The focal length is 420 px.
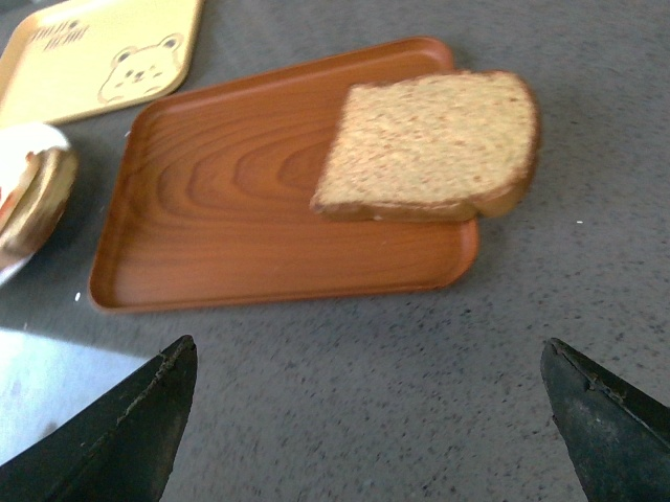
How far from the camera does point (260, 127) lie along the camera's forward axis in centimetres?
37.9

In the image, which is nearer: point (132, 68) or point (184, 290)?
point (184, 290)

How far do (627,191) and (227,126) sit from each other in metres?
0.326

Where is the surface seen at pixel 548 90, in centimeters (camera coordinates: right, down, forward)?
(16.0, -12.5, 31.1)

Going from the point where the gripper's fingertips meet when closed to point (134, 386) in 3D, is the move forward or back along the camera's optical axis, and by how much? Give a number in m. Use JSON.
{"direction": "back", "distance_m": 0.022}

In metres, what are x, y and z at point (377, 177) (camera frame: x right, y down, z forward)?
(0.028, -0.053, 0.280)

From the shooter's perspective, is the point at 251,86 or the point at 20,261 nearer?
the point at 20,261

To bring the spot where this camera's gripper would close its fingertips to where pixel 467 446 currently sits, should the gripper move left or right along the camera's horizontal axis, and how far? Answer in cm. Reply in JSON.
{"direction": "right", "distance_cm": 6.4}

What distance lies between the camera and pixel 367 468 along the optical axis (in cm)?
23.6

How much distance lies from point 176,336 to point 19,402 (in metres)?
0.143

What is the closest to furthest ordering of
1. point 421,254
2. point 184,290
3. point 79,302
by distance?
point 421,254
point 184,290
point 79,302

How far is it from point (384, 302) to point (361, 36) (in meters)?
0.272

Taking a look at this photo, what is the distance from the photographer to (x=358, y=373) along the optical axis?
260 mm

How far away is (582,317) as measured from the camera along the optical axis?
23.8cm

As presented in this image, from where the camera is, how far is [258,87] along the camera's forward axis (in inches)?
15.79

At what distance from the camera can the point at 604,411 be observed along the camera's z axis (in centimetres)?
7.8

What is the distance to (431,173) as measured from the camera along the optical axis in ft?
0.881

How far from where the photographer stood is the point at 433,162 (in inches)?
10.68

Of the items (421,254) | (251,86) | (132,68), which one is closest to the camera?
(421,254)

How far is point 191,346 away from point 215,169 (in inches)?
11.83

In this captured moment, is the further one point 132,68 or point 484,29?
point 132,68

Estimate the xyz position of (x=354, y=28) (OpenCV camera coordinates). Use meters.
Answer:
(0.019, -0.223, 0.405)

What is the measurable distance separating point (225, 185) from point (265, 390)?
7.04 inches

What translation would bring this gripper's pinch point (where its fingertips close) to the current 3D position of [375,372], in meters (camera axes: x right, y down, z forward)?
(0.017, 0.050, 0.157)

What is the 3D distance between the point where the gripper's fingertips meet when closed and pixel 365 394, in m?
0.165

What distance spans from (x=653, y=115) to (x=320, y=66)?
10.32 inches

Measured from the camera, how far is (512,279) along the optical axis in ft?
0.847
